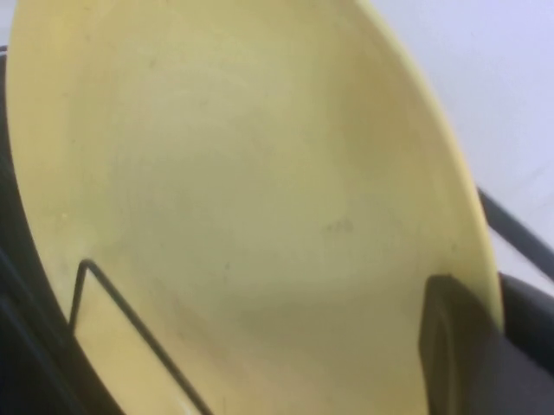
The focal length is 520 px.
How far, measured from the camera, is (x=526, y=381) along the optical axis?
7.2 cm

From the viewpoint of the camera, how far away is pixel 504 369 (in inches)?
2.99

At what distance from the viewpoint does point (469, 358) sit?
0.264 feet

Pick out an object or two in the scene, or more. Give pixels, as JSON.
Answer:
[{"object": "plate", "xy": [243, 191]}]

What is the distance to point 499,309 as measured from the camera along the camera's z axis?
3.80 inches

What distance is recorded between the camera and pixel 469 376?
0.075 metres

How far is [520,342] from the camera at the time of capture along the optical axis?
84 millimetres

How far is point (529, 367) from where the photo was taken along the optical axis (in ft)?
0.251
